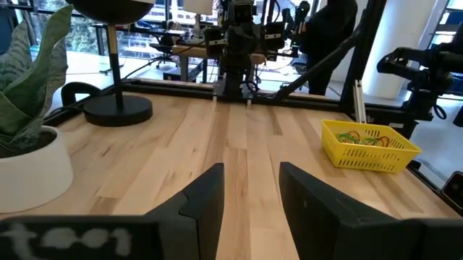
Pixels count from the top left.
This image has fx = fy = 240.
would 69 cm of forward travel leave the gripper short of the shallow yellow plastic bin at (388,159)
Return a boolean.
false
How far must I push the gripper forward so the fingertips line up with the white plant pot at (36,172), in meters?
0.149 m
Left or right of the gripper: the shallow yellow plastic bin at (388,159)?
right
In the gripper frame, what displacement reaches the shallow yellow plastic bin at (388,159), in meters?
0.270 m right, 0.134 m down and 0.285 m forward
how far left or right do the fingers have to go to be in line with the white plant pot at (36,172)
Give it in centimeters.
24.8 cm left
